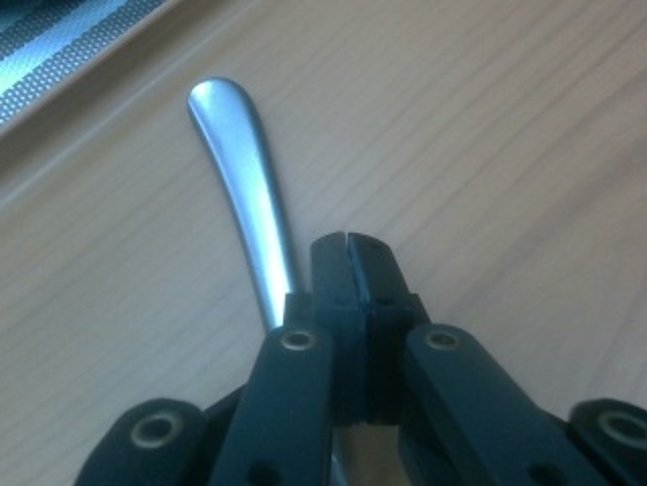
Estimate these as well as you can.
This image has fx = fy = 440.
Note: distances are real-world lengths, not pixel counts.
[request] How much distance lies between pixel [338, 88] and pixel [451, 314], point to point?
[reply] Approximately 7.5 cm.
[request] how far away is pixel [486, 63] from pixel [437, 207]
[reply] Approximately 5.3 cm.
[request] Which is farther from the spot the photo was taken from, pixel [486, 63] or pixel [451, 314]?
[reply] Pixel [486, 63].
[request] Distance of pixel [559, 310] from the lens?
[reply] Approximately 11.8 cm.
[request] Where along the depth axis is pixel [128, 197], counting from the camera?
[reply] Approximately 12.2 cm.
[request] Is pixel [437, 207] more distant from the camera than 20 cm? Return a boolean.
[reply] False
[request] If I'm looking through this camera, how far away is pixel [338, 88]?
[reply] Approximately 13.6 cm.
